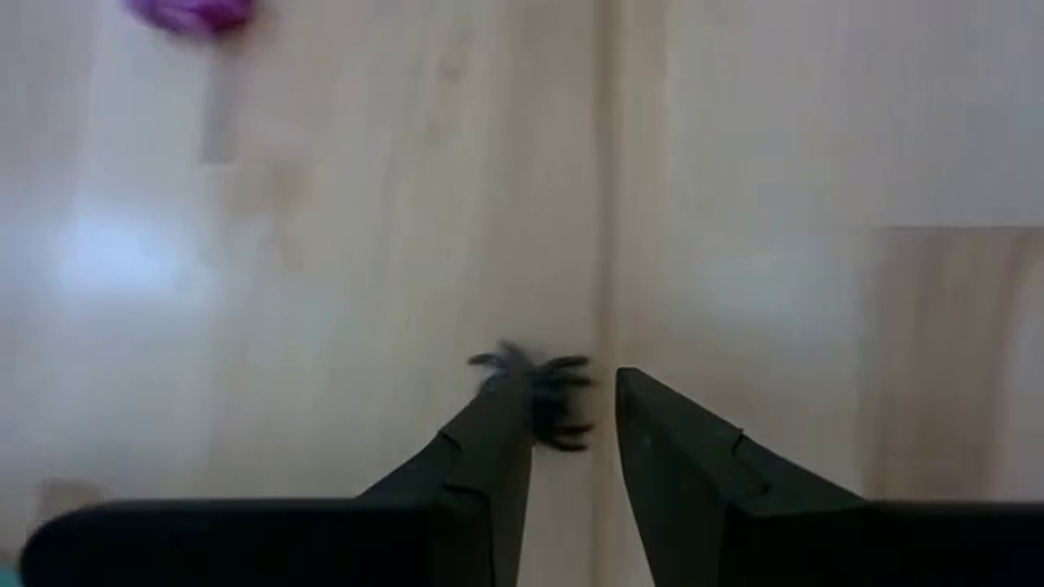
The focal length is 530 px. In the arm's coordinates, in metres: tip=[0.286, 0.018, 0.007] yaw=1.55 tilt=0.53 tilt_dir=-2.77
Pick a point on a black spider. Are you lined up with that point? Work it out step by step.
Black spider: at (557, 380)
Spot straight below the gripper: (584, 387)
Offset right in the image ≈ -0.007 m
Offset up in the image ≈ 0.002 m
Image right, in the arm's axes = (cos(yaw), sin(yaw)) = (cos(1.55), sin(1.55)) = (0.021, 1.000)
Image up, in the arm's axes = (-sin(yaw), cos(yaw)) = (-1.000, 0.021)
Move = offset right · image right + offset up · image up = -0.007 · (0.021, 1.000) + 0.002 · (-1.000, 0.021) = (-0.002, -0.007) m
New position = tip + move = (0.286, 0.018) + (-0.002, -0.007) = (0.284, 0.011) m
Distance to move = √((-0.002)² + (-0.007)²) = 0.007 m
Lined up (within 0.02 m)? 0.007 < 0.02, so yes
